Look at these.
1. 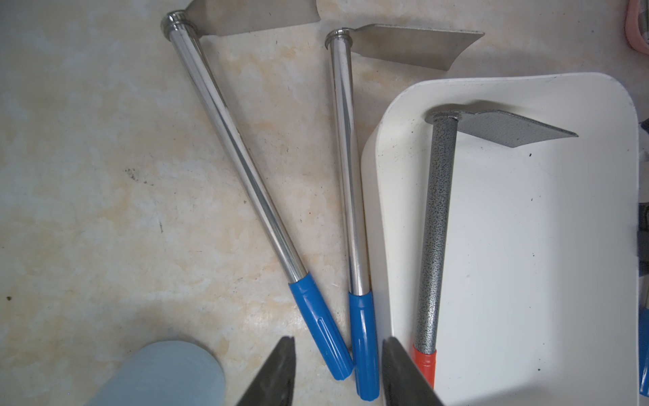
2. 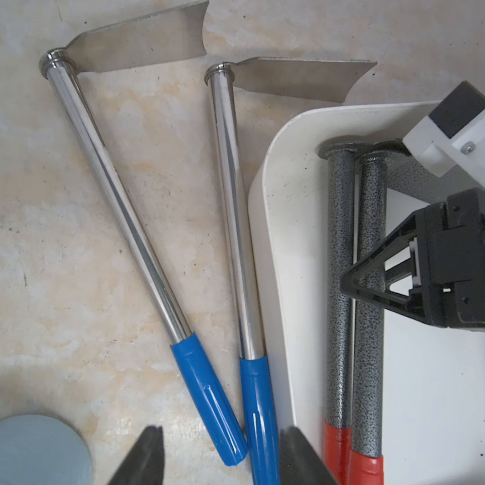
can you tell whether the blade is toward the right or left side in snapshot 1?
Left.
